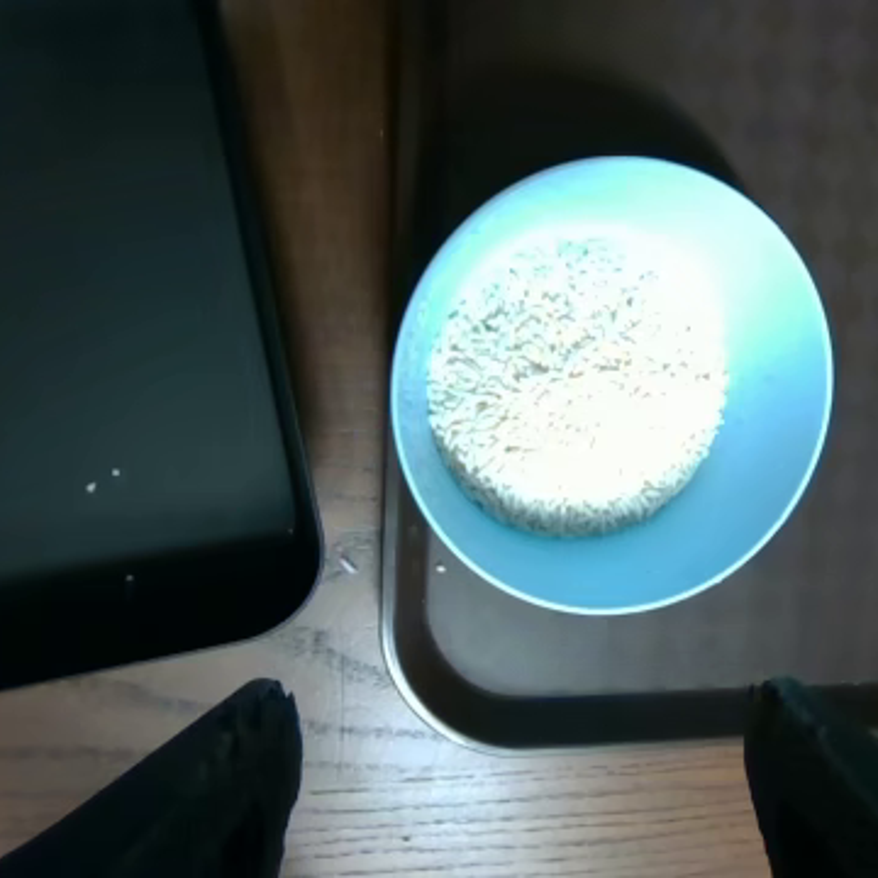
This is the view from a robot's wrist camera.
Input: With 12 o'clock as straight ahead, which is closer to the direction of the light blue bowl at 625,571 for a viewer at the camera looking where it looks: 9 o'clock or 3 o'clock?
Output: 3 o'clock
Input: If only the left half of the picture were kept, would the part of the light blue bowl at 625,571 be cropped out?
Output: Yes
